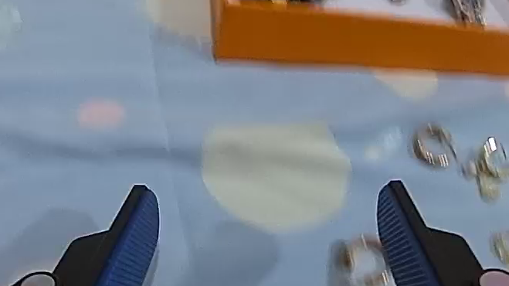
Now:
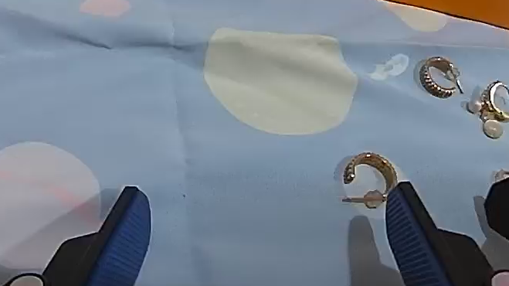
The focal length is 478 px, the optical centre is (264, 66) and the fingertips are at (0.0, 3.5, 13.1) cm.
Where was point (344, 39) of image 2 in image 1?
[335, 122]
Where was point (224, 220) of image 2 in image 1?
out of view
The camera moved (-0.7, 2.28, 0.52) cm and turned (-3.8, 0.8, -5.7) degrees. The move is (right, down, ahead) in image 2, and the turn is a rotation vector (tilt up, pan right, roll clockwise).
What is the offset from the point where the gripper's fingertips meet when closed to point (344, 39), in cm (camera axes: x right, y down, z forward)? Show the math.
Match in image 1: (335, 122)
Lens distortion: small
Corrected for the turn = (335, 122) rotated by (3.8, -0.8, 5.7) degrees = (324, 96)
Disparity in y = 96 − 39 = 57 px
Pixels from centre = 96 − 66 = 30 px
Depth = (focal length × move down − pixels from centre × move ahead) ÷ disparity = (478 × 2.28 − 30 × 0.52) ÷ 57 = (1089.84 − 15.6) ÷ 57 = 1074.24 ÷ 57 = 18.8 cm
Right of the camera = (x − centre x) × depth ÷ focal length = (344 − 264) × 18.8 ÷ 478 = 3.1 cm
Down from the camera = (y − centre y) × depth ÷ focal length = (39 − 66) × 18.8 ÷ 478 = -1.1 cm
Offset = (right, down, depth) − fingertips = (3.1, -1.1, 18.8) − (0.0, 3.5, 13.1) = (3.1, -4.6, 5.7) cm
Is that point where the fingertips would close? no
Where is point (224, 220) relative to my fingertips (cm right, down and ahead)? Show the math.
Match in image 1: out of view, so can't triangulate
Depth by eye ≈ 12.8 cm
Right of the camera ≈ -1.1 cm
Down from the camera ≈ 4.3 cm
Offset = (right, down, depth) − fingertips = (-1.1, 4.3, 12.8) − (0.0, 3.5, 13.1) = (-1.1, 0.8, -0.3) cm
Is that point where the fingertips would close? yes
